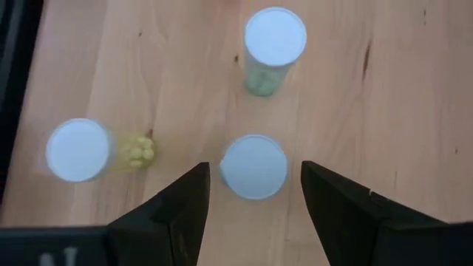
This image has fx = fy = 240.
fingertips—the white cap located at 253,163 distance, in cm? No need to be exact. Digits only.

2

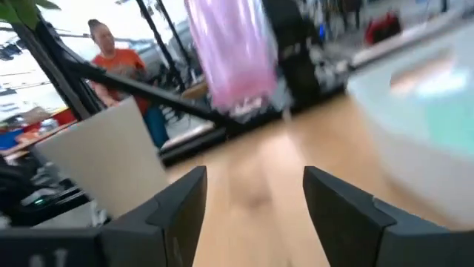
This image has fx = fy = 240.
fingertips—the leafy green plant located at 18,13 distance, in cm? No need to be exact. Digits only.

36

